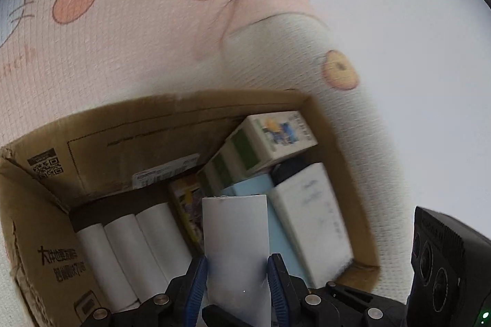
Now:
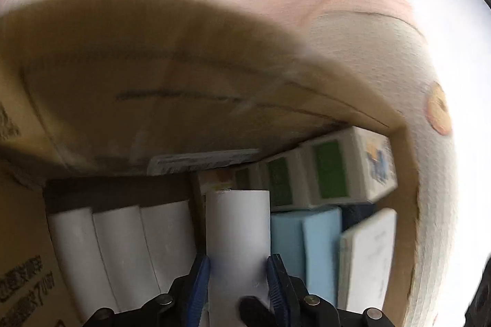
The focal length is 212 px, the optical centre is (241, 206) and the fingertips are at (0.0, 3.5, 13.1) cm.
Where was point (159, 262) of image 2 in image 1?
[157, 252]
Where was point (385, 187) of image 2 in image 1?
[297, 147]
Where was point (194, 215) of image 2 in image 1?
[174, 212]
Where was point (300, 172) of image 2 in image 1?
[231, 158]
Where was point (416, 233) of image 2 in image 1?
[350, 175]
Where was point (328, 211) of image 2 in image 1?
[255, 177]
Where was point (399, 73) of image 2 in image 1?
[296, 58]
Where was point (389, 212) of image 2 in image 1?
[314, 165]
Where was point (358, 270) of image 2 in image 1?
[296, 216]
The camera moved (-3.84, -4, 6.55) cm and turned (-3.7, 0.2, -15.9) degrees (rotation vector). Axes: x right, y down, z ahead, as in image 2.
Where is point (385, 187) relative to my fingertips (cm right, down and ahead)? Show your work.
Match in image 1: (297, 147)
Lens distortion: too large to triangulate
Depth by eye ≈ 13.6 cm
Right of the camera ≈ 11.2 cm
Down from the camera ≈ -1.4 cm
From the fingertips = (right, down, depth) − fingertips = (11.2, -1.4, 13.6) − (0.0, 3.5, 13.1) = (11.2, -4.9, 0.5) cm
Between the fingers? no
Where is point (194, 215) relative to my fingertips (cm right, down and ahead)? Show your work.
Match in image 1: (174, 212)
Lens distortion: small
Without the rotation = (174, 212) rotated by (3.7, -0.2, 15.9) degrees = (176, 180)
Parallax in y = 180 − 215 = -35 px
Pixels from centre = 180 − 206 = -26 px
Depth = (focal length × move down − pixels from centre × move ahead) / parallax = (212 × (-4) − (-26) × 6.55) / (-35) = (-848 − (-170.3)) / (-35) = -677.7 / (-35) = 19.4 cm
Right of the camera = (x − centre x) × depth / focal length = (194 − 241) × 19.4 / 212 = -4.3 cm
Down from the camera = (y − centre y) × depth / focal length = (215 − 206) × 19.4 / 212 = 0.8 cm
From the fingertips = (right, down, depth) − fingertips = (-4.3, 0.8, 19.4) − (0.0, 3.5, 13.1) = (-4.3, -2.7, 6.3) cm
Between the fingers? no
